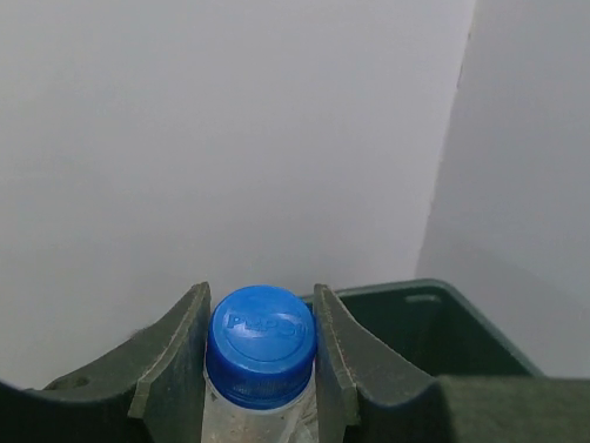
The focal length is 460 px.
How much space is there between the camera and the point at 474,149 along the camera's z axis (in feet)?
1.77

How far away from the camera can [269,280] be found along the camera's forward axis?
0.46 meters

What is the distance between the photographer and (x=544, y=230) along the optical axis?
0.50 metres

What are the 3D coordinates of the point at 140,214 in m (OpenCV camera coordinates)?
(-0.115, -0.005, 0.341)

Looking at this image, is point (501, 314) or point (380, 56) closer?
point (380, 56)

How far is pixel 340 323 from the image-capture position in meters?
0.11

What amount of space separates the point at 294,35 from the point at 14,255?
0.842 ft

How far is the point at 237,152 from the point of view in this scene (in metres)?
0.37

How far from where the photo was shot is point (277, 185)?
41.6cm

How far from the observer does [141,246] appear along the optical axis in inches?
13.88

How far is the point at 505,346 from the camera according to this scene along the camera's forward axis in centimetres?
39.8

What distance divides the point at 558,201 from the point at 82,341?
1.550 feet

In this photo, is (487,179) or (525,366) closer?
(525,366)

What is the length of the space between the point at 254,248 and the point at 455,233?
0.959ft

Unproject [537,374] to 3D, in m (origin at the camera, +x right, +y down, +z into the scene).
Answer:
(0.197, 0.124, 0.372)

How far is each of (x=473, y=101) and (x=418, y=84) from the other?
3.26 inches

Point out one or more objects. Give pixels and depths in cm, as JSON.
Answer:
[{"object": "bin", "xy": [434, 307], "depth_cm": 47.3}]

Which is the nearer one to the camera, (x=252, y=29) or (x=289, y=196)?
(x=252, y=29)
